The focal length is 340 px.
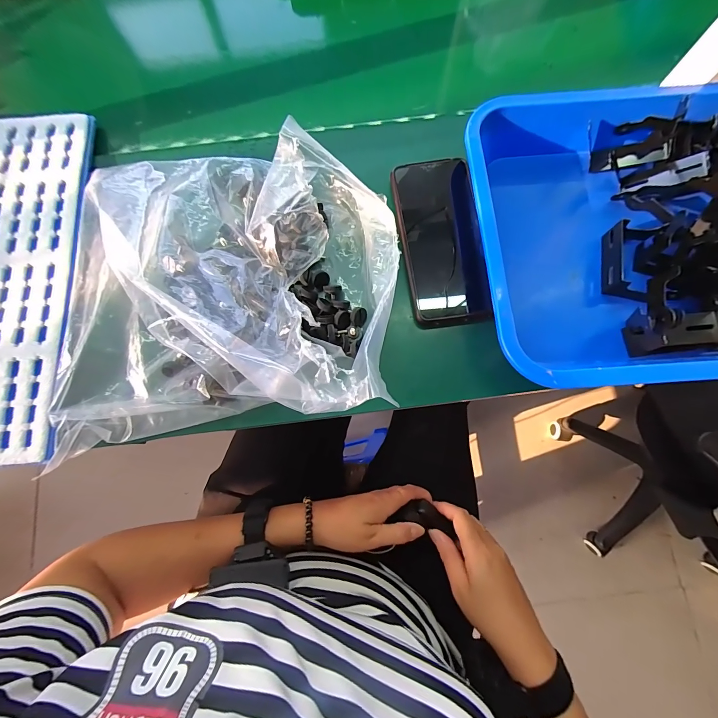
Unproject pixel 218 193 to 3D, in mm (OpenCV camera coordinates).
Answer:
(-122, -143, 294)

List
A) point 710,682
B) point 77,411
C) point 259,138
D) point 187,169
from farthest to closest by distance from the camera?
point 710,682 > point 259,138 > point 187,169 > point 77,411

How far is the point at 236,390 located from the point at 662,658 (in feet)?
4.448

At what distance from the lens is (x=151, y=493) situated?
1.446 meters

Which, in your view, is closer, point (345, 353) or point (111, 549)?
point (345, 353)

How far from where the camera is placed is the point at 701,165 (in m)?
0.294

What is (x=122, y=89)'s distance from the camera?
2.080 ft

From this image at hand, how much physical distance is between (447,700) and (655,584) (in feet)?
3.736

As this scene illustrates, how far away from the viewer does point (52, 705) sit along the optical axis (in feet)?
0.551

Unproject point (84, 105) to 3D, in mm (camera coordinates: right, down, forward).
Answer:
(-439, -406, 541)

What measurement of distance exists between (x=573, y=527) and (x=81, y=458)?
61.51 inches

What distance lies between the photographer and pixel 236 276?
0.254 m

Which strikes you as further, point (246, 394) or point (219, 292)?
point (246, 394)

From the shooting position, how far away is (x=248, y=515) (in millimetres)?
353

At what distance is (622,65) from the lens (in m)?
0.536

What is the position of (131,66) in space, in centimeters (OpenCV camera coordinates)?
(-45.6, -58.7, 68.0)

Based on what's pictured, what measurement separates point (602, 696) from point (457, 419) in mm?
977

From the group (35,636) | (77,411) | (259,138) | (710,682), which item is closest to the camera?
(35,636)

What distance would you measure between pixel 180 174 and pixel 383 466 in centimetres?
47.4

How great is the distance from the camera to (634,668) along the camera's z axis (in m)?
0.909

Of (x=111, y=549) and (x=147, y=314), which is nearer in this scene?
(x=147, y=314)

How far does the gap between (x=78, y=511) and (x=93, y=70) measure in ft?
4.450

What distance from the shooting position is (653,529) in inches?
37.65
